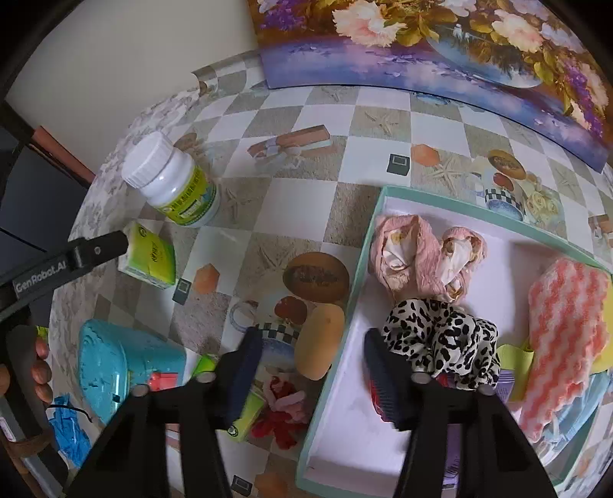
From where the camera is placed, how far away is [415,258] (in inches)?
5.37

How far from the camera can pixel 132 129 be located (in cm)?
39.0

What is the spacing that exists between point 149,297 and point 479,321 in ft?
1.003

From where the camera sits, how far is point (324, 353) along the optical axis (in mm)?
130

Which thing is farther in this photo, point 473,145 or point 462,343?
point 473,145

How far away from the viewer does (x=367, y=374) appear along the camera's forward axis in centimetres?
15.3

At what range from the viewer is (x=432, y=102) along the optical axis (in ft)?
0.690

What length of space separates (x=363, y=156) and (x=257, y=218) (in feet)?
0.388

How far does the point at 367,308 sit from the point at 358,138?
171 mm

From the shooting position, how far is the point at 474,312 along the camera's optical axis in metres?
0.145

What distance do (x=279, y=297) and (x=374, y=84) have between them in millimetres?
293

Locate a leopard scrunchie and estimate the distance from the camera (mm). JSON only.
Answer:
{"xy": [444, 337], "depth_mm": 103}

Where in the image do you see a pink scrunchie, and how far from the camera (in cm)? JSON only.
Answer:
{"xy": [422, 257], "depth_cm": 13.1}

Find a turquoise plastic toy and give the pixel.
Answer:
(115, 364)

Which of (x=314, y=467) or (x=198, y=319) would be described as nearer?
(x=314, y=467)

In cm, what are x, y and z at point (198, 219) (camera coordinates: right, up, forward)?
(-11.1, 4.9, 20.9)

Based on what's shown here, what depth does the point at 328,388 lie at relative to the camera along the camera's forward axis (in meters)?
0.137

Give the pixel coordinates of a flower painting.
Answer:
(441,50)

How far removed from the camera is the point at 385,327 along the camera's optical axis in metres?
0.128

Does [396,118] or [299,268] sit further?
[396,118]

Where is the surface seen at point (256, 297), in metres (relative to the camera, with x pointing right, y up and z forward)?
(-0.045, -0.023, 0.190)

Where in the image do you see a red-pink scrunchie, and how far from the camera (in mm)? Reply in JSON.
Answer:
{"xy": [282, 410], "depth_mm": 139}

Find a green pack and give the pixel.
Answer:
[245, 414]
